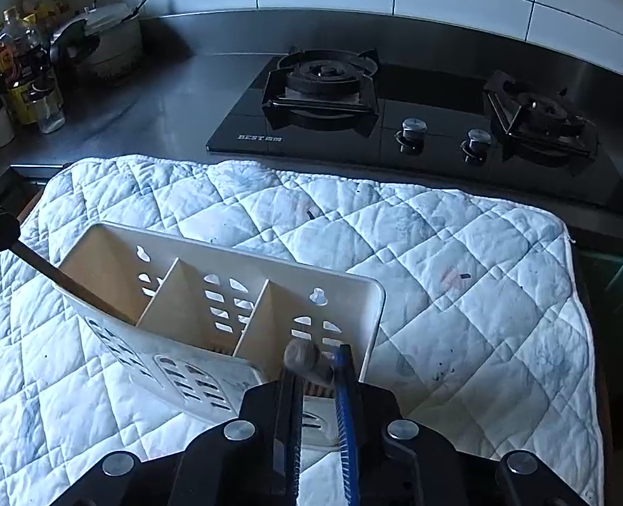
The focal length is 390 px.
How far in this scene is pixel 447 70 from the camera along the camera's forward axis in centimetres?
82.8

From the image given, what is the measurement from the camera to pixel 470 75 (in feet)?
2.71

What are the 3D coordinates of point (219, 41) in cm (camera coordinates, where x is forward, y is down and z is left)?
(87.8, -54.2, 23.6)

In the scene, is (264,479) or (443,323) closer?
(264,479)

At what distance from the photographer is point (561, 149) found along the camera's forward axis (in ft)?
1.98

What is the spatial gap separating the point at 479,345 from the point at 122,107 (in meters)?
0.79

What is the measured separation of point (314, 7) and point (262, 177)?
0.59 m

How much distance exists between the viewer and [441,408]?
29.5cm

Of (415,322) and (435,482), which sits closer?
(435,482)

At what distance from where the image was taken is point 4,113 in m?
0.64

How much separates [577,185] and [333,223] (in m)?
0.44

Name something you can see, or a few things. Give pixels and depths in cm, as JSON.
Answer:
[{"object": "black two-burner gas stove", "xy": [416, 125], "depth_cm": 58.2}, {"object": "white three-compartment utensil holder", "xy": [213, 303], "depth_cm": 26.2}, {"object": "quilted white mat", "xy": [441, 271], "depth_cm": 39.1}]

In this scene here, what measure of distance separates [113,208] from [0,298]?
19.6 cm

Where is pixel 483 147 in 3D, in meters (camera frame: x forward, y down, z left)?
(0.568, -0.170, -0.276)

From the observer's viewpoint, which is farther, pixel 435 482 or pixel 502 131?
pixel 502 131

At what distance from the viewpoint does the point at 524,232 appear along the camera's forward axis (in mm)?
429

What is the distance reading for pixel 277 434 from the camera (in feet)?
0.26

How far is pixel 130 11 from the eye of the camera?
75.5 cm
